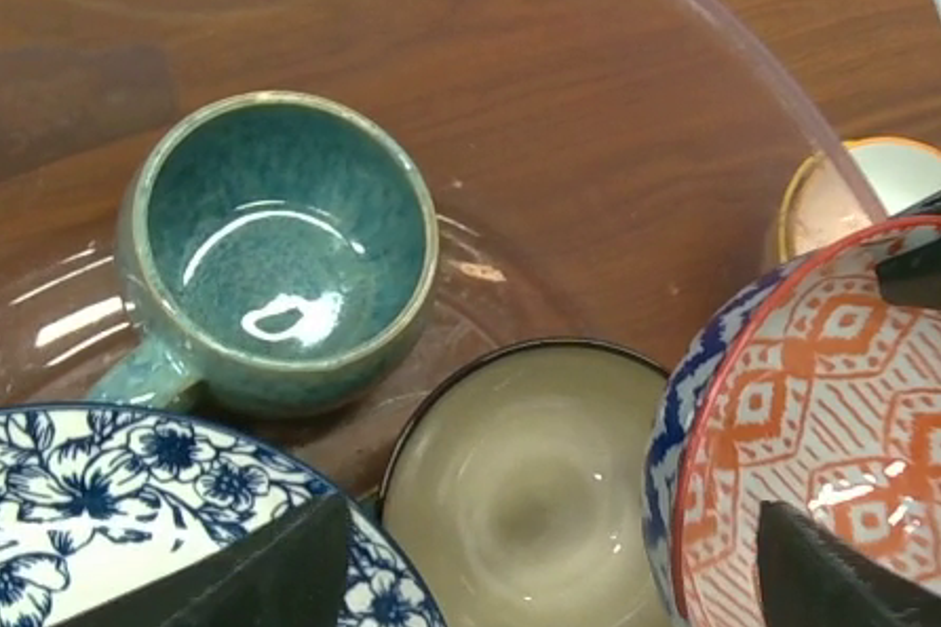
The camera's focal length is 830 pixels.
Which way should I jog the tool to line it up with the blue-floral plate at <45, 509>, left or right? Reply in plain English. Left, judging by the image.
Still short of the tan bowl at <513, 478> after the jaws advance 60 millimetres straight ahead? Yes.
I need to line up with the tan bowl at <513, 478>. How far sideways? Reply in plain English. Maybe 24 millimetres left.
